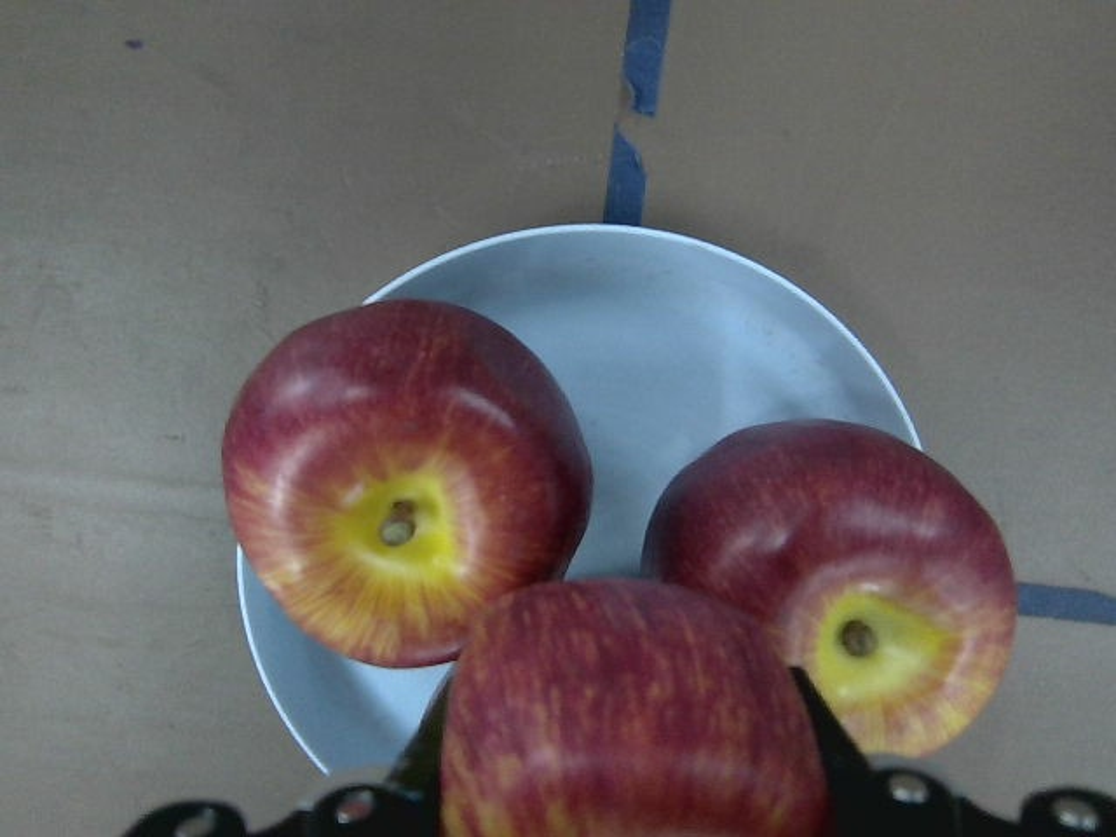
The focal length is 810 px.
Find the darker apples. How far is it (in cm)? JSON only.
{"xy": [405, 478], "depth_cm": 15.3}
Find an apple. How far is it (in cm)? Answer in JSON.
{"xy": [628, 715], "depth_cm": 11.0}
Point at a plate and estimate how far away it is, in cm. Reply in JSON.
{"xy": [698, 349], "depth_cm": 21.3}
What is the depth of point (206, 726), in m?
0.24
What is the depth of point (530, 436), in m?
0.16
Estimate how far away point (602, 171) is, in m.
0.21
